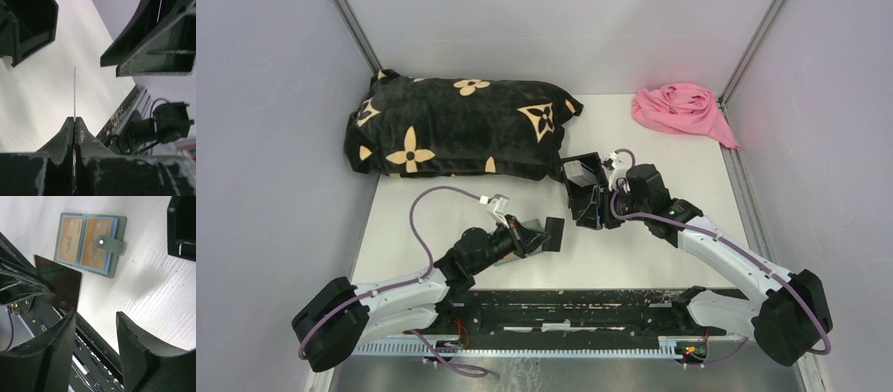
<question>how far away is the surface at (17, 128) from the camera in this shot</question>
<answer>9.5 inches</answer>
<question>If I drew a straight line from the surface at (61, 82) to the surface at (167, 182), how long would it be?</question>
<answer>13.4 inches</answer>
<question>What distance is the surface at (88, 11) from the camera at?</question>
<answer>23.2 inches</answer>
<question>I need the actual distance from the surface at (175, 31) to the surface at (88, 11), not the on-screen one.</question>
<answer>18.6 inches</answer>
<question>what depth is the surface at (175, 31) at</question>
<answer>7.4 inches</answer>
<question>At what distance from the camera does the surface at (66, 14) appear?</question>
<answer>18.2 inches</answer>
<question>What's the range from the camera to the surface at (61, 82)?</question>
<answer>14.0 inches</answer>
